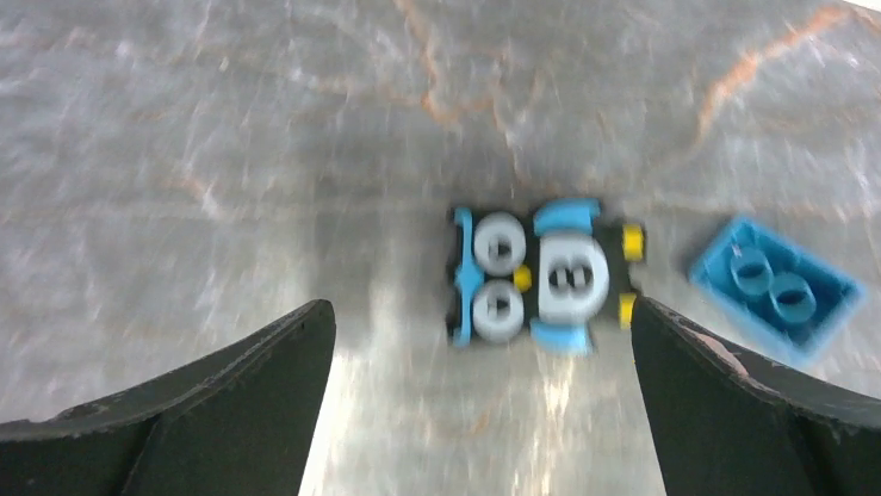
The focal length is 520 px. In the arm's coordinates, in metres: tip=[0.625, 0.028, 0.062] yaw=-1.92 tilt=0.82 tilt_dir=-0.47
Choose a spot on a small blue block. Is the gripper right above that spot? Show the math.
Small blue block: pixel (782, 293)
Spot straight below the gripper: (472, 296)
Offset right in the picture ≈ 0.111 m
Offset up in the picture ≈ 0.000 m
Picture right, in the arm's axes = (cos(yaw), sin(yaw)) = (cos(-1.92), sin(-1.92)) = (-0.342, -0.940)
Picture up, in the arm's axes = (-sin(yaw), cos(yaw)) = (0.940, -0.342)
Move = offset right · picture right + offset up · picture up = 0.111 · (-0.342, -0.940) + 0.000 · (0.940, -0.342) = (-0.038, -0.104) m
Target = tip + move = (0.625, 0.028) + (-0.038, -0.104) = (0.587, -0.076) m
Length of the move = √((-0.038)² + (-0.104)²) = 0.111 m
Lined up (within 0.02 m)? 0.111 ≥ 0.02, so no
